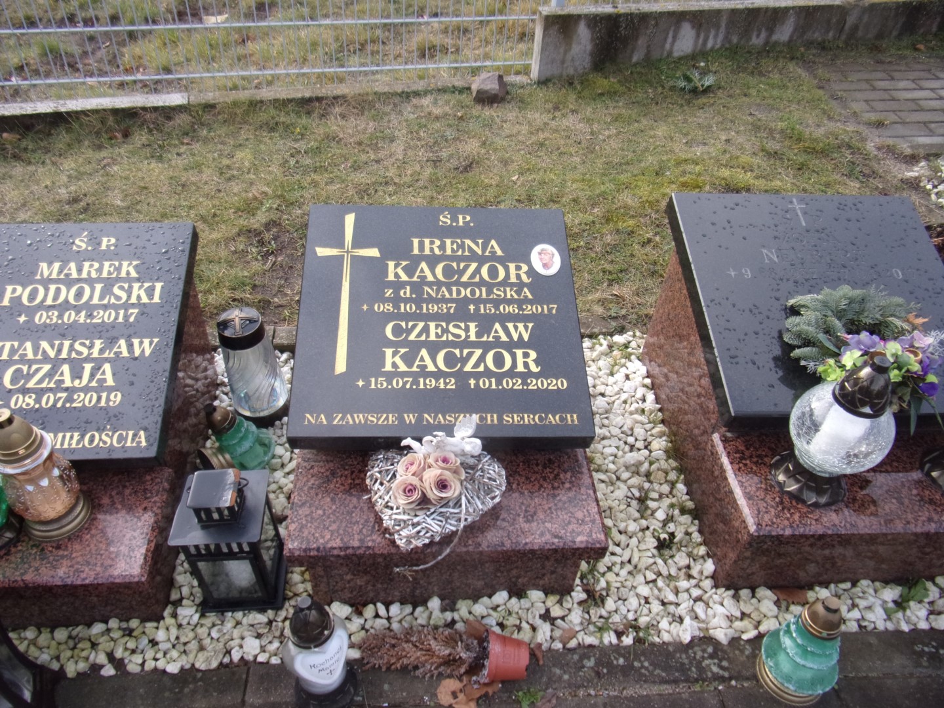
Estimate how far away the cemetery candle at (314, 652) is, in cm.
118.7
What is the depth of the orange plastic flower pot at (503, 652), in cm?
125.1
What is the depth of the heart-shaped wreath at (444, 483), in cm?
124.7
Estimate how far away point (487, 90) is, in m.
2.853
